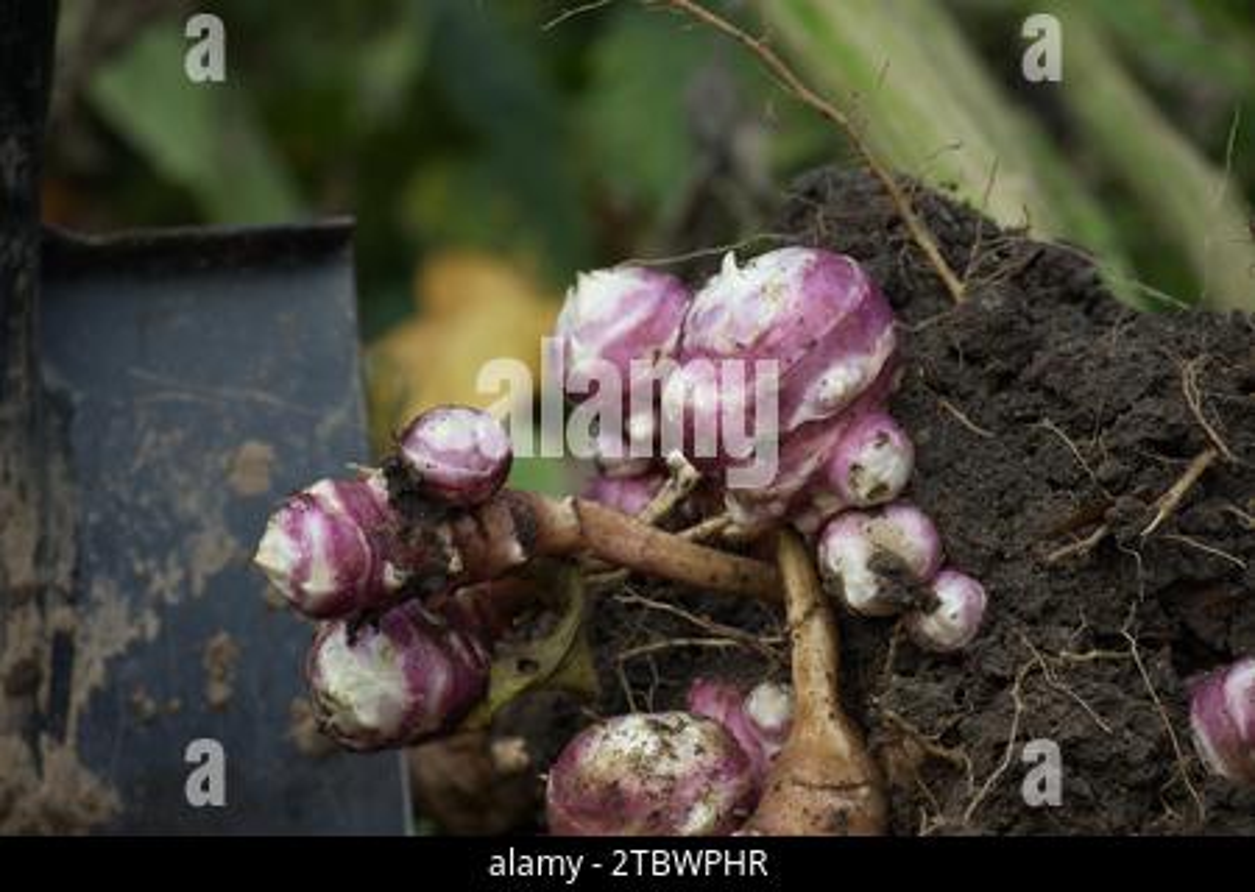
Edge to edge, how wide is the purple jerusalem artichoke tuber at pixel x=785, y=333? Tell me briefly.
5.0 cm
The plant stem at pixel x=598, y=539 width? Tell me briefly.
Maybe 1.1 cm.
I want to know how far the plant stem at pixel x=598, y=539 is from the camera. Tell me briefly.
About 67.5 cm.
